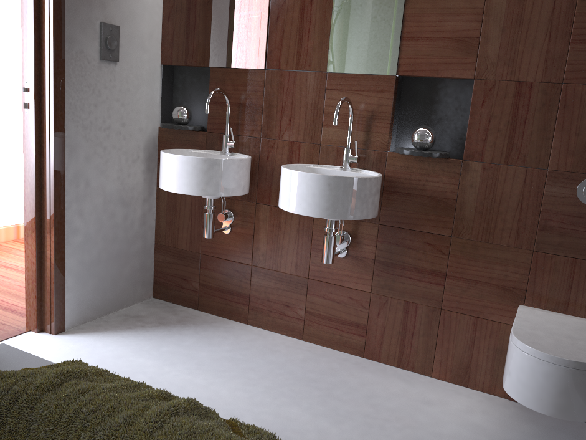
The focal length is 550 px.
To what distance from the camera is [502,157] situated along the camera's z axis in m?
2.16

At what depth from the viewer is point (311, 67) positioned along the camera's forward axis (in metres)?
2.48

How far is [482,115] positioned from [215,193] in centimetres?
114

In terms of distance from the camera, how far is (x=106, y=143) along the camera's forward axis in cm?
262

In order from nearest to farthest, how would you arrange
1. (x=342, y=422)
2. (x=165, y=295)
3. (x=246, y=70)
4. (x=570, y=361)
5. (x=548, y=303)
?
(x=570, y=361)
(x=342, y=422)
(x=548, y=303)
(x=246, y=70)
(x=165, y=295)

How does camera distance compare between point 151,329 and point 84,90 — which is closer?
point 84,90

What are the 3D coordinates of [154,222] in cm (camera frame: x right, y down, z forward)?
(-76, 1, 302)

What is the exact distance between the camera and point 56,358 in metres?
2.31

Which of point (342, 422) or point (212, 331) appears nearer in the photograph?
point (342, 422)

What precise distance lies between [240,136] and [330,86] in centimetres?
52

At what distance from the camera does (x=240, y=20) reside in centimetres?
261

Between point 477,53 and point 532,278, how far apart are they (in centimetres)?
91

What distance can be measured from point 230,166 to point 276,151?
0.31 meters

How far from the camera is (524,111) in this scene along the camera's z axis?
211 cm

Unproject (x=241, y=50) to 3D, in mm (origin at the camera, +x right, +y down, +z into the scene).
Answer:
(-246, -806, 2626)

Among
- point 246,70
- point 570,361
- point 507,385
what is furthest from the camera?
point 246,70

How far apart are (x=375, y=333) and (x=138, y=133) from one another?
1529mm

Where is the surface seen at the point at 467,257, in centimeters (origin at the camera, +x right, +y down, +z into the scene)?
(72, 16, 228)

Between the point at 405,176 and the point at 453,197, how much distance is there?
218mm

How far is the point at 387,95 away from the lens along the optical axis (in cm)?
234

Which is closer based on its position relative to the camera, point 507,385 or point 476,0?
point 507,385

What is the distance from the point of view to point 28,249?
2473mm

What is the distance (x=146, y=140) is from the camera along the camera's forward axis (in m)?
2.86
